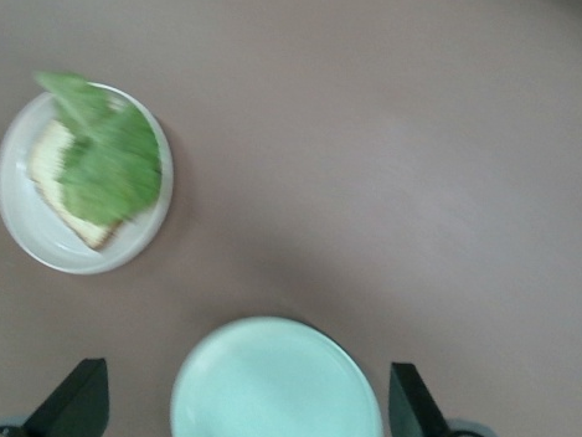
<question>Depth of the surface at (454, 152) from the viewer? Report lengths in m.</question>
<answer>0.456 m</answer>
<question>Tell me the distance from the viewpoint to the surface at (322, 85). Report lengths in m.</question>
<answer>0.479 m</answer>
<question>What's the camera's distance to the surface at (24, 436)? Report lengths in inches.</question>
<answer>4.4 in</answer>
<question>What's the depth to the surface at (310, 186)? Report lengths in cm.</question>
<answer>47.9 cm</answer>
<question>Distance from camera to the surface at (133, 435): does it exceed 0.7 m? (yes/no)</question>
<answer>No</answer>
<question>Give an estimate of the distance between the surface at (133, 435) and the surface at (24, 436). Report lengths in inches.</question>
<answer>17.5 in</answer>
